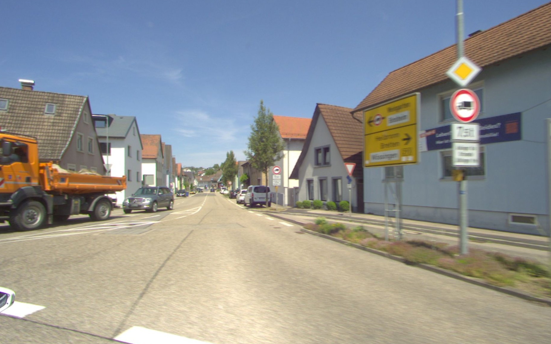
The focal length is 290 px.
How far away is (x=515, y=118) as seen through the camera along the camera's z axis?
10976mm

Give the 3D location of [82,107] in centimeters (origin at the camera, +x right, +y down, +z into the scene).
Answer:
(-1493, -482, 2272)

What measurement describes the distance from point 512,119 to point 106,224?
15.8m

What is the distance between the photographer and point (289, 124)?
112 feet

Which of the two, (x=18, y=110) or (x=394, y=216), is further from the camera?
(x=18, y=110)

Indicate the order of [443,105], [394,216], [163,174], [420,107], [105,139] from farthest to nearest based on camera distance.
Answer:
[163,174]
[105,139]
[394,216]
[443,105]
[420,107]

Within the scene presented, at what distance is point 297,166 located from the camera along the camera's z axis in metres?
25.3

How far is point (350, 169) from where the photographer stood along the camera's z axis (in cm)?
1682

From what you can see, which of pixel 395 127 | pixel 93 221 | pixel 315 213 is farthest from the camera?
pixel 315 213

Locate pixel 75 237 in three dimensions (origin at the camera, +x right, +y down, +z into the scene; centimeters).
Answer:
(-543, 172, 790)

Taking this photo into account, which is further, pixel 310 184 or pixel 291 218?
pixel 310 184

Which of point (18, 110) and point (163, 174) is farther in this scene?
point (163, 174)

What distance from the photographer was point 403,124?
6682 millimetres

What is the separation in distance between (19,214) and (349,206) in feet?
53.3

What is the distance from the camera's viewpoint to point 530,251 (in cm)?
878

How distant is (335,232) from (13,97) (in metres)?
24.8

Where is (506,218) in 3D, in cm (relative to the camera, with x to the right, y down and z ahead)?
(889, 172, 1126)

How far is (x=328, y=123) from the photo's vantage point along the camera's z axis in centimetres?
2149

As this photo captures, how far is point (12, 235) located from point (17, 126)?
52.5ft

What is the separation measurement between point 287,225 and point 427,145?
7.96 meters

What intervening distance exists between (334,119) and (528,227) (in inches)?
536

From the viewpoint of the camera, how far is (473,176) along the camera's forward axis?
490 inches

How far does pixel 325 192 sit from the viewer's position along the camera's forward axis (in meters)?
22.5
